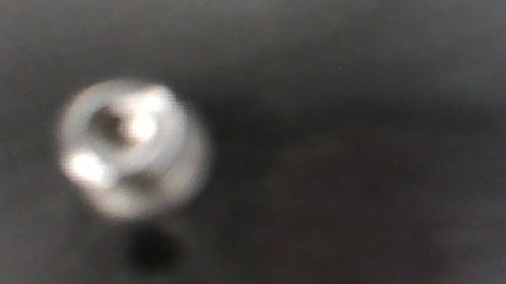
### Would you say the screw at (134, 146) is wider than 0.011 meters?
Yes

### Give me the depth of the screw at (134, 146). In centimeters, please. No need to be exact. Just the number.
14

